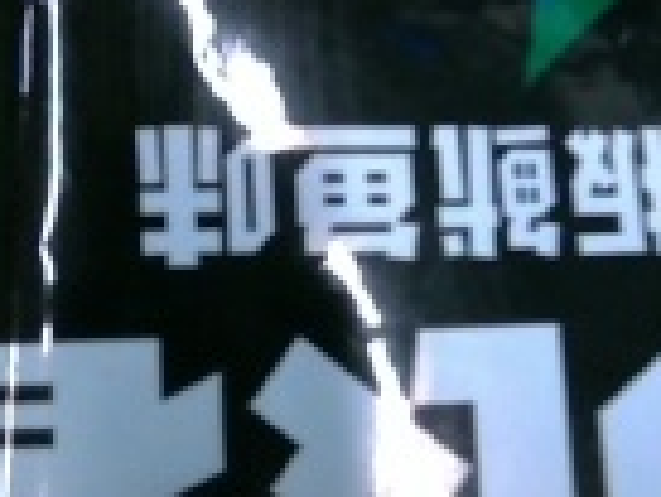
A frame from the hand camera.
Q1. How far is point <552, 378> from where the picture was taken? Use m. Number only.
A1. 0.066

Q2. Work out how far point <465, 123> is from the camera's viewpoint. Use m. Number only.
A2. 0.066

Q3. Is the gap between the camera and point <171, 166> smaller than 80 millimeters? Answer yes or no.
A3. Yes.

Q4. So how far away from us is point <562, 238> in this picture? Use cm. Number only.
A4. 6.7

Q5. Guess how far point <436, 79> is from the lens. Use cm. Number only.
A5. 6.6

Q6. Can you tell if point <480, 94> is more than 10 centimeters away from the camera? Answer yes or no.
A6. No.

